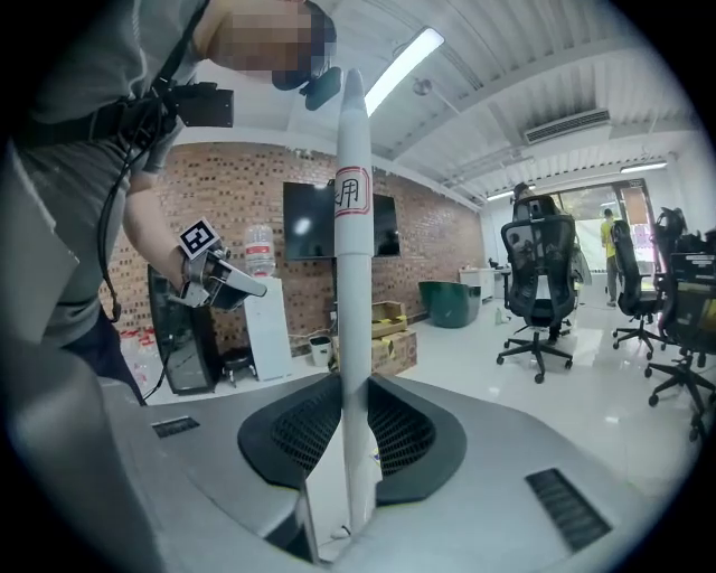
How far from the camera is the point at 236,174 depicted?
1556 mm

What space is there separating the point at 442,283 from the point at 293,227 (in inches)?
80.13

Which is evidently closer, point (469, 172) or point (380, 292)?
point (380, 292)

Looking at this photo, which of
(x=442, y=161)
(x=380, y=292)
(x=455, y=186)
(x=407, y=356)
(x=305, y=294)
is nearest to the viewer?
(x=407, y=356)

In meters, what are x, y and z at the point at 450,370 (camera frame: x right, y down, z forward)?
(0.863, 0.829, 1.350)

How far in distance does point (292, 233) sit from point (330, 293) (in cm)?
94.5

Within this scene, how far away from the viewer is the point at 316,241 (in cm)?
165.5

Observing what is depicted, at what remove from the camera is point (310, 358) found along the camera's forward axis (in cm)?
190.1

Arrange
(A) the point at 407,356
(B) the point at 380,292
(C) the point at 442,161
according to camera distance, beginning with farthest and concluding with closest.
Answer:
(C) the point at 442,161
(B) the point at 380,292
(A) the point at 407,356

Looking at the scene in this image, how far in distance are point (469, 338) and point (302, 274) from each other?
233.8cm

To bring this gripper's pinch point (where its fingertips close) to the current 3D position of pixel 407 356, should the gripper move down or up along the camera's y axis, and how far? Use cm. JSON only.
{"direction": "down", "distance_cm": 64.7}

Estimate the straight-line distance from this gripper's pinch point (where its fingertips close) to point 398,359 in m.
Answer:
1.513

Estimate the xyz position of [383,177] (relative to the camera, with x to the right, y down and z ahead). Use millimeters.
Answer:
(449, -1849, 2676)

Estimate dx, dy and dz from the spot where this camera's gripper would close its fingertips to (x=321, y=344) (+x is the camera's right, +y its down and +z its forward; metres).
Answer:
(-0.414, 0.671, 1.770)

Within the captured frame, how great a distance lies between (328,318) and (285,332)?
756 millimetres

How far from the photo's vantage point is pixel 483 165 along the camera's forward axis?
281.7cm

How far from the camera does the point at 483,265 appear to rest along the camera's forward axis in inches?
190.51

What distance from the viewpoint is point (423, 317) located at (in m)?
3.140

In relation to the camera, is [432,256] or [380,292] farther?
[432,256]

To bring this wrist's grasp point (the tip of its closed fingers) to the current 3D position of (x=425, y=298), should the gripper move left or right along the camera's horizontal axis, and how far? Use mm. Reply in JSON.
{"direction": "right", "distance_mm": 1086}

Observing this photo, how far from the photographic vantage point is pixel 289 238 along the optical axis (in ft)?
5.007

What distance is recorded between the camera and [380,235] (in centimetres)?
201.5

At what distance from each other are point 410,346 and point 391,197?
183.3cm

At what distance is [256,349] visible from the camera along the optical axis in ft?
4.408

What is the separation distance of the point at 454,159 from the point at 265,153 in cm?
367.0

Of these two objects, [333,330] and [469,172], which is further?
[469,172]

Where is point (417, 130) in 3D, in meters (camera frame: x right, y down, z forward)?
(1.019, -2.575, 2.190)
